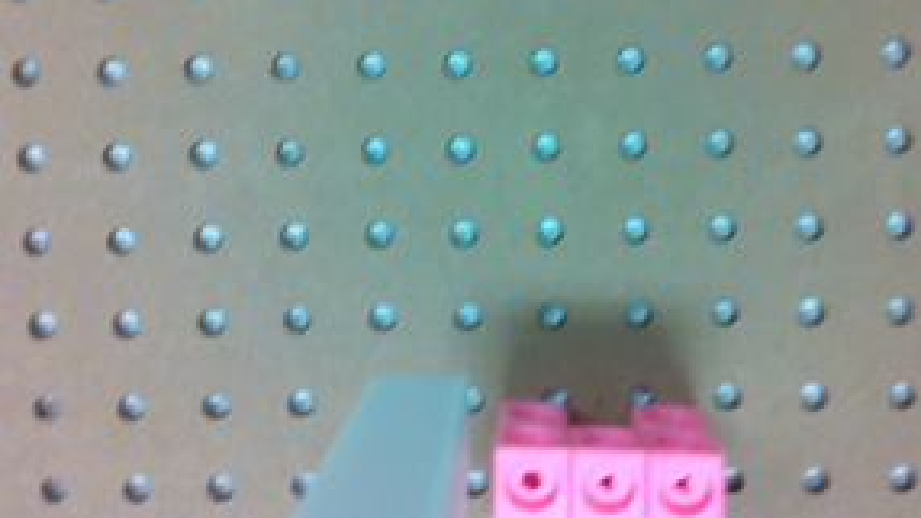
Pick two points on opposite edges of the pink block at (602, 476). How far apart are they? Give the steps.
Real span ≈ 1.8 cm
Opposite edges: (574, 476), (645, 476)
Span in pixels = 645 - 574 = 71 px
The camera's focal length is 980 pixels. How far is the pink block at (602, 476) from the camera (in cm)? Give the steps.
Distance = focal length * real span / span in pixels = 980 * 1.8 / 71 = 24.8 cm
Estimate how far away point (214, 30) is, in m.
0.289
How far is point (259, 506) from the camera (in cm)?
29.8
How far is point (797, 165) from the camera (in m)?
0.287
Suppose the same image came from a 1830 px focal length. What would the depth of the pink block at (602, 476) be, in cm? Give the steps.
Distance = focal length * real span / span in pixels = 1830 * 1.8 / 71 = 46.4 cm
